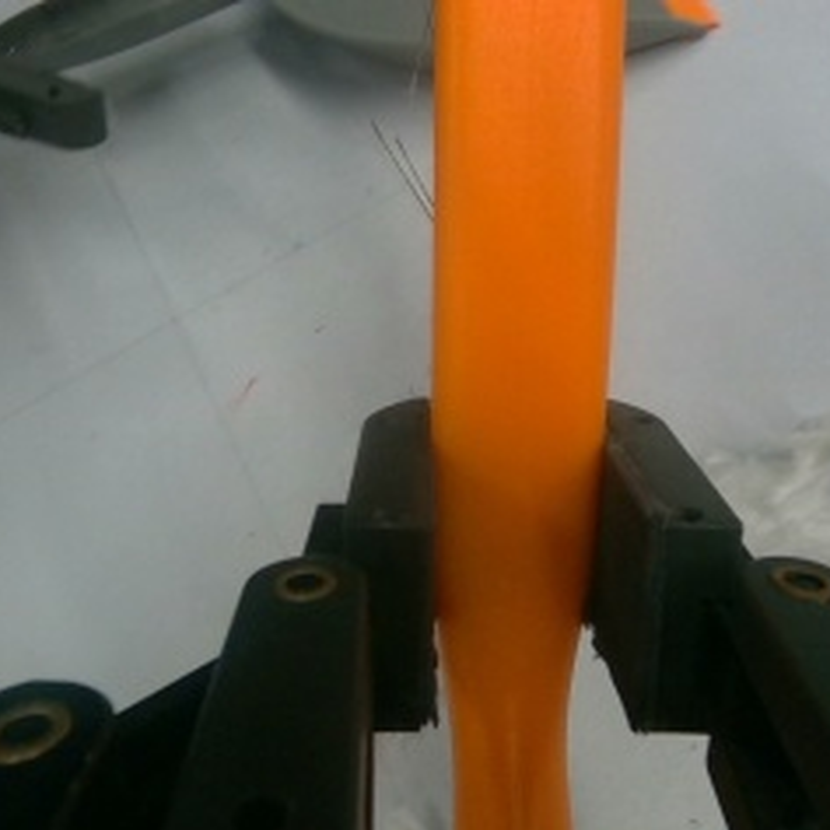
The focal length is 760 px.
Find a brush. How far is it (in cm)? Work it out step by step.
Location: (523, 264)
Edge pixels: (432, 419), (603, 420)
Span in pixels = √((603 - 432)² + (420 - 419)²) = 171 px
True span ≈ 2.0 cm
Distance from the camera = focal length × true span / span in pixels = 760 × 2.0 / 171 = 8.9 cm
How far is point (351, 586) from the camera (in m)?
0.071
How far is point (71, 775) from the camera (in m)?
0.054
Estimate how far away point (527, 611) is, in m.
0.093
